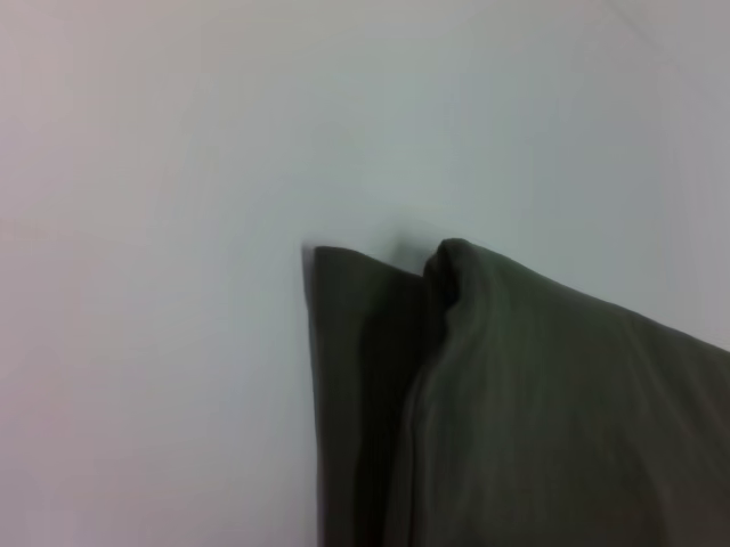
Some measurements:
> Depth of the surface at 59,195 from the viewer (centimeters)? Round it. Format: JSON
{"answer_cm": 17}
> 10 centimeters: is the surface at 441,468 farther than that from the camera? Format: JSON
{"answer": true}
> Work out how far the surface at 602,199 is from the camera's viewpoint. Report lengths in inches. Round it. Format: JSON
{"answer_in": 14}
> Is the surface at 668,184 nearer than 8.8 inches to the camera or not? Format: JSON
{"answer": false}
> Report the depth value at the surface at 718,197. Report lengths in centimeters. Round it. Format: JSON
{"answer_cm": 49}
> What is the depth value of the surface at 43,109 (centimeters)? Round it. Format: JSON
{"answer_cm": 17}
